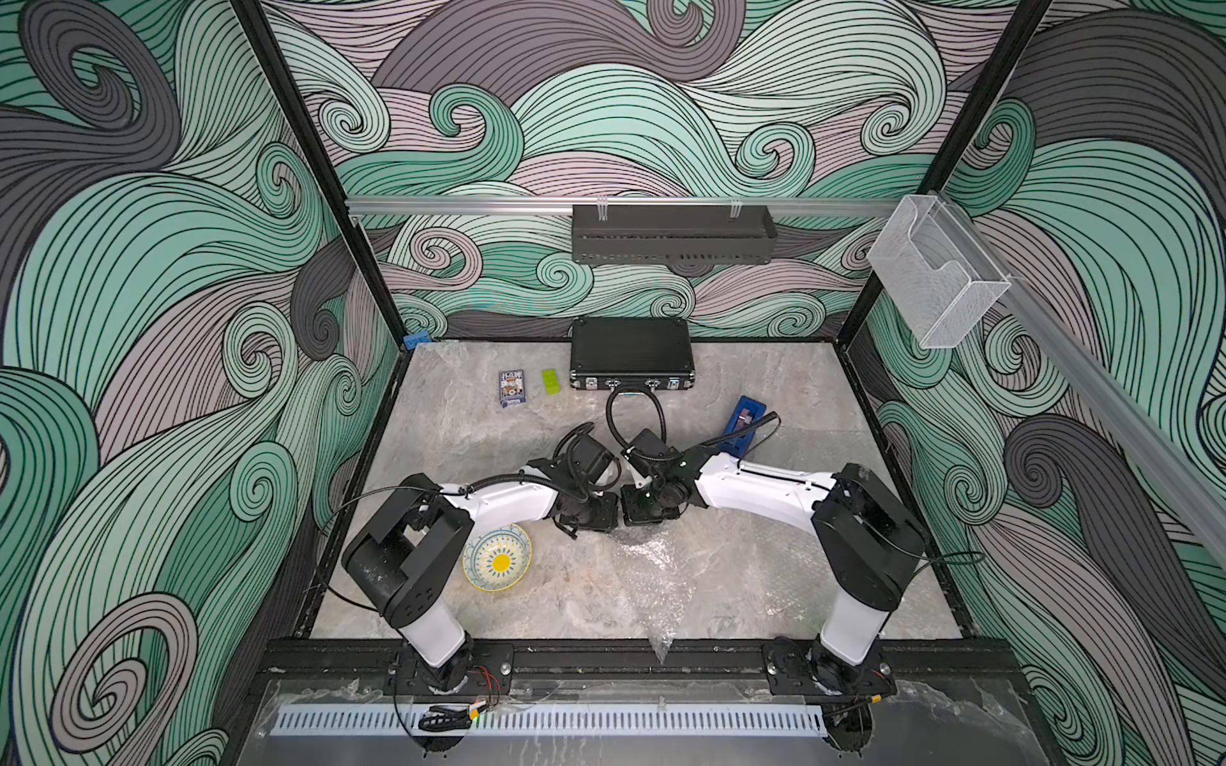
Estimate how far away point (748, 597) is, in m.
0.824
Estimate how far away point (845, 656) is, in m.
0.621
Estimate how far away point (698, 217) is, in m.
0.972
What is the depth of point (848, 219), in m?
1.017
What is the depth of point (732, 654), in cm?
77.5
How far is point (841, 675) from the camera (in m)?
0.644
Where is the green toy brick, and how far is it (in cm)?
(550, 377), 114.0 cm
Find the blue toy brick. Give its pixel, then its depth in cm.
(412, 341), 124.6 cm
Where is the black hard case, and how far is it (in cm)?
(616, 353), 114.6 cm
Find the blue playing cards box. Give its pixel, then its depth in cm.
(509, 382), 112.5 cm
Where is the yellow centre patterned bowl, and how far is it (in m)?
(499, 563), 0.855 m
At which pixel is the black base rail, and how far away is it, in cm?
(954, 664), 76.3 cm
